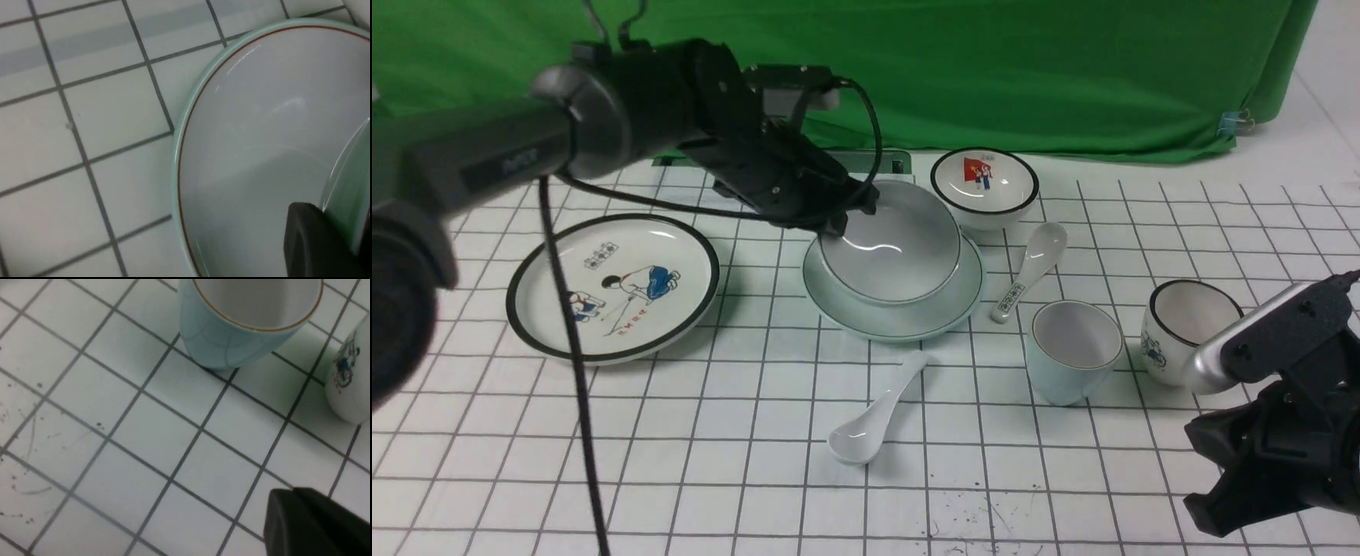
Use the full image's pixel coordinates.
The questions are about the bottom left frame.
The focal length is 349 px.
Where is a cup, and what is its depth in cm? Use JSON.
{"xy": [240, 325], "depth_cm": 17.3}
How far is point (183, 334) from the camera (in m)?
0.23
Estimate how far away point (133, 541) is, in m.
0.21
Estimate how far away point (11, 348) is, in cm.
23.0
